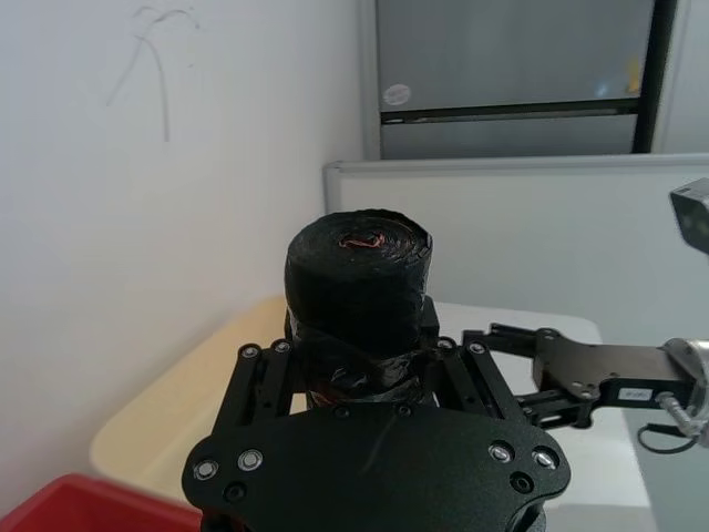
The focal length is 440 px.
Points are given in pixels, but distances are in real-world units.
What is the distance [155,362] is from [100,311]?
0.103 m

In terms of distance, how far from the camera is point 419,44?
111.8cm

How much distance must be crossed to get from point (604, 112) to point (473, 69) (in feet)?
1.098

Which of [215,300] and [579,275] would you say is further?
[579,275]

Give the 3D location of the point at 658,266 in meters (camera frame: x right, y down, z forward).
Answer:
(0.583, -0.003, 0.825)

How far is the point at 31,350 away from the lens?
1.189 ft

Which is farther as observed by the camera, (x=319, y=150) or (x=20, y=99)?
(x=319, y=150)

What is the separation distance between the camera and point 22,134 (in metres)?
0.338

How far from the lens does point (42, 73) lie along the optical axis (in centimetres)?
34.7

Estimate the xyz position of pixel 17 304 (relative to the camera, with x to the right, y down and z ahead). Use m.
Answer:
(-0.271, 0.029, 0.348)

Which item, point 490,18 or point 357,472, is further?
point 490,18

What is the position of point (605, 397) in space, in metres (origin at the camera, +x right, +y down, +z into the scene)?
(0.173, 0.089, 0.297)

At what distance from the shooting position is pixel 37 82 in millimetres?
344

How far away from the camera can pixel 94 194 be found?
0.402 metres

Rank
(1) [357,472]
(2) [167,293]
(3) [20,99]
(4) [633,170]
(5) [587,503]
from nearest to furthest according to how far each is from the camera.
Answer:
(1) [357,472], (3) [20,99], (5) [587,503], (2) [167,293], (4) [633,170]

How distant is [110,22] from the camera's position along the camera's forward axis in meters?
0.396

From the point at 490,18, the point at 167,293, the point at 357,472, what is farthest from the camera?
the point at 490,18

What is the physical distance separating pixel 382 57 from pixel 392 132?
0.193 metres

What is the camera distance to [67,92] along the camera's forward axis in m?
0.366

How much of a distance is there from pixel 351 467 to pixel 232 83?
0.568m

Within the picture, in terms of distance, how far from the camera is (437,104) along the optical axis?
3.781 feet

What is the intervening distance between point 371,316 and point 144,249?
40.4 cm

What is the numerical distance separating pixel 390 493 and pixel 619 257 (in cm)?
90.0
